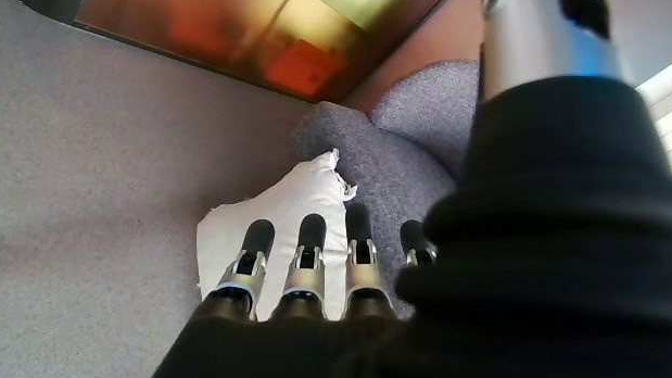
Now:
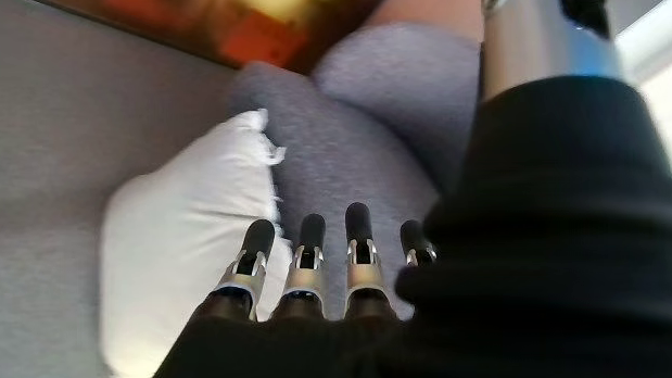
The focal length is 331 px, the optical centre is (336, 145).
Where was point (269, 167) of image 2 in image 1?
[344, 203]
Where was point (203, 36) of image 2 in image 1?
[253, 64]
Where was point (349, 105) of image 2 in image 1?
[398, 137]
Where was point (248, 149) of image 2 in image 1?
[329, 189]
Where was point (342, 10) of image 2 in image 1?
[380, 37]
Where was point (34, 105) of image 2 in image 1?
[126, 141]
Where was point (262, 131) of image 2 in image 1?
[335, 170]
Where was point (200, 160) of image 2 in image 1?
[290, 199]
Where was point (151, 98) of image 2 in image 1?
[215, 127]
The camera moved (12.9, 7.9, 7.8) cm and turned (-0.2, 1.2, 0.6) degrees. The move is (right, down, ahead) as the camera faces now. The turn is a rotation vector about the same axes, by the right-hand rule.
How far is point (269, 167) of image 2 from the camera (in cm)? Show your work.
Same point in image 1: (344, 203)
Lens distortion: small
Without the rotation = (344, 203) rotated by (0.2, -1.2, -0.6) degrees = (338, 202)
Disparity in x = 338 - 269 = 69 px
Pixels from centre = 338 - 336 = 2 px
Depth = (focal length * move right - pixels from centre * move ahead) / disparity = (331 * 12.9 - 2 * 7.8) / 69 = (4269.9 - 15.6) / 69 = 4254.3 / 69 = 61.7 cm
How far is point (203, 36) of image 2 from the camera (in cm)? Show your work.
Same point in image 1: (253, 64)
Lens distortion: small
Without the rotation = (253, 64) rotated by (0.2, -1.2, -0.6) degrees = (245, 63)
Disparity in x = 245 - 203 = 42 px
Pixels from centre = 245 - 336 = -91 px
Depth = (focal length * move right - pixels from centre * move ahead) / disparity = (331 * 12.9 - (-91) * 7.8) / 42 = (4269.9 - (-709.8)) / 42 = 4979.7 / 42 = 118.6 cm
